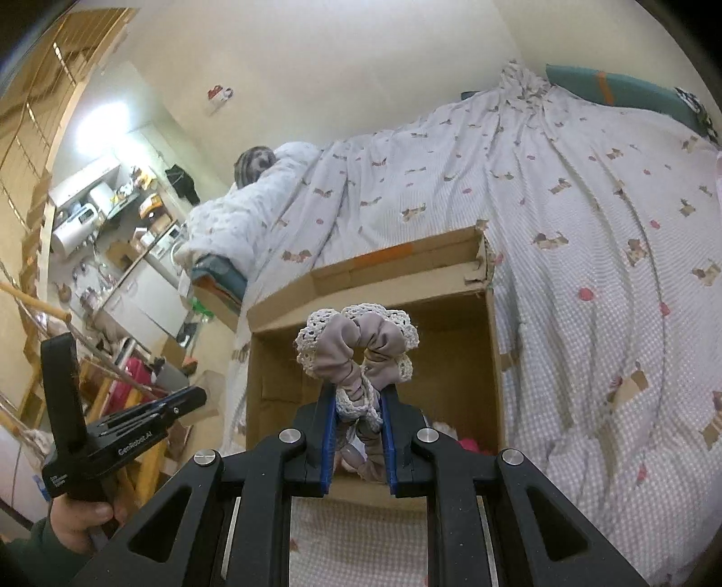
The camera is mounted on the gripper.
Out of the open cardboard box seen at x=289, y=375 and the surface at x=480, y=202, the one further from the camera is the surface at x=480, y=202.
Out of the surface at x=527, y=241 and the surface at x=259, y=94, the one further from the camera is the surface at x=259, y=94.
Out of the surface at x=251, y=154 and the surface at x=207, y=144, the one further from the camera is the surface at x=207, y=144.
In this image, the depth of the surface at x=248, y=168 is roughly 101.4 centimeters.
